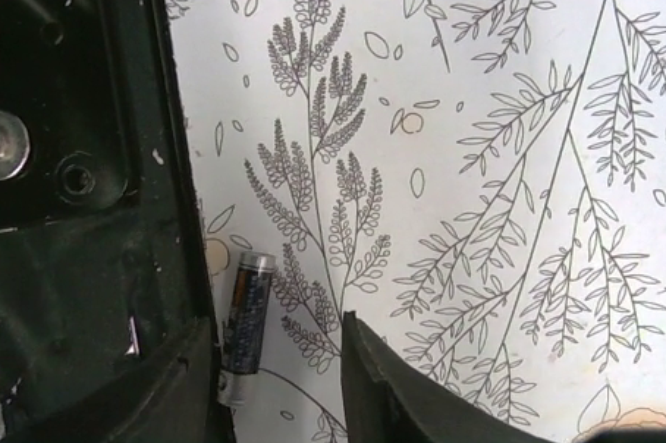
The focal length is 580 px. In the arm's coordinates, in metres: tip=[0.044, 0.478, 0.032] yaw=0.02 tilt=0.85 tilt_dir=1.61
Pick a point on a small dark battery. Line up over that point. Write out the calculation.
Small dark battery: pixel (247, 324)
Where the gripper would land: (276, 323)
Error right in the image ≈ -0.008 m
Error up in the image ≈ 0.000 m
Image right, in the arm's axes = (cos(yaw), sin(yaw)) = (cos(0.02), sin(0.02)) = (1.000, 0.020)
Image up, in the arm's axes = (-sin(yaw), cos(yaw)) = (-0.020, 1.000)
Move = error right × image right + error up × image up = -0.008 × (1.000, 0.020) + 0.000 × (-0.020, 1.000) = (-0.008, 0.000) m
Goal = tip + move = (0.044, 0.478) + (-0.008, 0.000) = (0.036, 0.478) m
Distance to move = √((-0.008)² + 0.000²) = 0.008 m
Already lined up (within 0.02 m)? 0.008 < 0.02, so yes
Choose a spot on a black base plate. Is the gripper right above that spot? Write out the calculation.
Black base plate: pixel (2, 192)
Where the gripper would land: (276, 323)
Error right in the image ≈ -0.076 m
Error up in the image ≈ 0.037 m
Image right, in the arm's axes = (cos(yaw), sin(yaw)) = (cos(0.02), sin(0.02)) = (1.000, 0.020)
Image up, in the arm's axes = (-sin(yaw), cos(yaw)) = (-0.020, 1.000)
Move = error right × image right + error up × image up = -0.076 × (1.000, 0.020) + 0.037 × (-0.020, 1.000) = (-0.077, 0.035) m
Goal = tip + move = (0.044, 0.478) + (-0.077, 0.035) = (-0.033, 0.513) m
Distance to move = √((-0.077)² + 0.035²) = 0.085 m
Lined up (within 0.02 m)? 0.085 ≥ 0.02, so no
